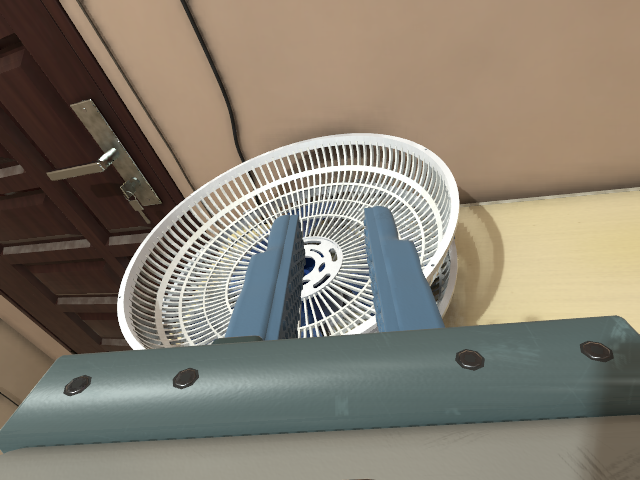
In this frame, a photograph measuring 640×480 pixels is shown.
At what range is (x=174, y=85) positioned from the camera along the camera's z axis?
0.57m

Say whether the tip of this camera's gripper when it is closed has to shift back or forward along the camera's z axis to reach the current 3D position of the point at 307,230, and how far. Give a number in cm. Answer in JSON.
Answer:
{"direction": "forward", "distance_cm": 34.5}

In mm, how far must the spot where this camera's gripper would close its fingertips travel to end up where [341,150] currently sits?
427

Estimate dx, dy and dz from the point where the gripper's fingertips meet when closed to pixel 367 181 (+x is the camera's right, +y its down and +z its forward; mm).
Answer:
(56, -73, 353)

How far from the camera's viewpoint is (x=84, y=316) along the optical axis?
3.863 feet

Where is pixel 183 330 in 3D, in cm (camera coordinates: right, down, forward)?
(-14.2, 9.4, 41.4)

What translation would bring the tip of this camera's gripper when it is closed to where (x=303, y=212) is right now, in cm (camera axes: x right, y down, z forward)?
(-3.0, -3.7, 41.8)

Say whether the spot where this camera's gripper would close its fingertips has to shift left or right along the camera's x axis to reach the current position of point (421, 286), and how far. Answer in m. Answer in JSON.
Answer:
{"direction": "right", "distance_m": 0.022}

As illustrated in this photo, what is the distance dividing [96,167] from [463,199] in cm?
57.2

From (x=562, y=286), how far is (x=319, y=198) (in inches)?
11.93

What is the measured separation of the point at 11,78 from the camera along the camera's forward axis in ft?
2.08

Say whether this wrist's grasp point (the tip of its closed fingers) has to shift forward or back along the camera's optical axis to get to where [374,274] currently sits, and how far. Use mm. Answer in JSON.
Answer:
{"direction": "back", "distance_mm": 43}

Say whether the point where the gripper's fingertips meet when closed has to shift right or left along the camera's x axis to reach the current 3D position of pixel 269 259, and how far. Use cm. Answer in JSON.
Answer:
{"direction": "left", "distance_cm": 2.2}

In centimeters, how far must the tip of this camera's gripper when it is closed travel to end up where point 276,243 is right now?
3.2

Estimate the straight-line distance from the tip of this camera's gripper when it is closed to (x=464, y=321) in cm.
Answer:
31.4

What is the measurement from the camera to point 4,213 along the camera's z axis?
2.955ft

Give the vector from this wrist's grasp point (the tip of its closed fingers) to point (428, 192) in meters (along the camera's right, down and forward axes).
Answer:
(0.113, -0.049, 0.271)

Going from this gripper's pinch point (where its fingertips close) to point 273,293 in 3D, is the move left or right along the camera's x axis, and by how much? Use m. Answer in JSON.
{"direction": "left", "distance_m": 0.019}

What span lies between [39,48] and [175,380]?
27.72 inches

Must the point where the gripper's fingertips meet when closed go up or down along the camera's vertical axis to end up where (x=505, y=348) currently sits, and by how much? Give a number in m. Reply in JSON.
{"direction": "down", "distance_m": 0.022}
